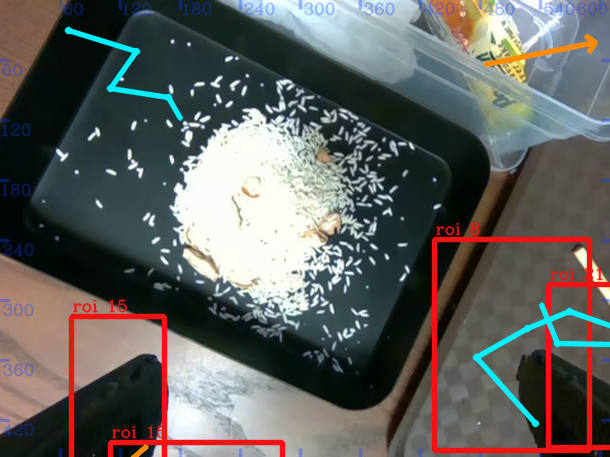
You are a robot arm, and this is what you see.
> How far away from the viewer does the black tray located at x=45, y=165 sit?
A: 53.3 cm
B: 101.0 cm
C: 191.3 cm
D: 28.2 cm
D
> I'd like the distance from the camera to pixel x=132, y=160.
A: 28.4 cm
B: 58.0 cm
A
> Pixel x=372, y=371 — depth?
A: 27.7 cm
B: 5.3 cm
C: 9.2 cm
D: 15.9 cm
A
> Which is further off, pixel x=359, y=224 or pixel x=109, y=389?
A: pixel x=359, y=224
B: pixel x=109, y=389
A
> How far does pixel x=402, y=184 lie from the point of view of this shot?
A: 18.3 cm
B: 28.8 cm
B
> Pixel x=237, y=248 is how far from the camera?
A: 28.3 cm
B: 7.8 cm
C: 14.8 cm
A
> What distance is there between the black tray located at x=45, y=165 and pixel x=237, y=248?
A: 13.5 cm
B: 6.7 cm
A
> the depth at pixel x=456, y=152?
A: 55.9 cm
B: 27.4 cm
B
